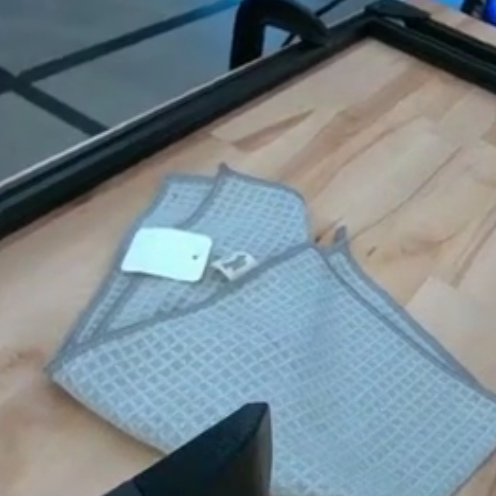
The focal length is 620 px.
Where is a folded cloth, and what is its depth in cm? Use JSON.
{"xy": [296, 383], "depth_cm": 32.4}
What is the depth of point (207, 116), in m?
0.511
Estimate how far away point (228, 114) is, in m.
0.531
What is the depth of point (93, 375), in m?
0.302
